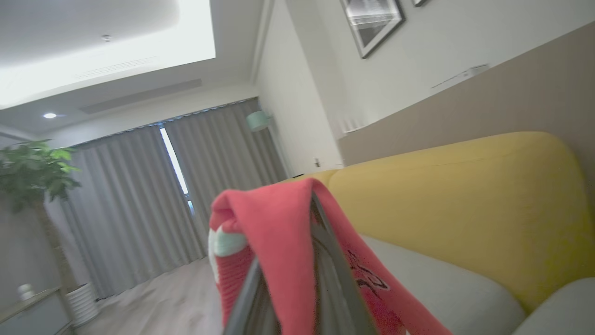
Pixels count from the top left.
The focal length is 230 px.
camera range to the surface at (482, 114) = 81 cm
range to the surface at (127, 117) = 313 cm
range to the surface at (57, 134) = 289 cm
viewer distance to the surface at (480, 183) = 60 cm
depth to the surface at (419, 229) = 85 cm
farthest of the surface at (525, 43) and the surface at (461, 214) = the surface at (525, 43)
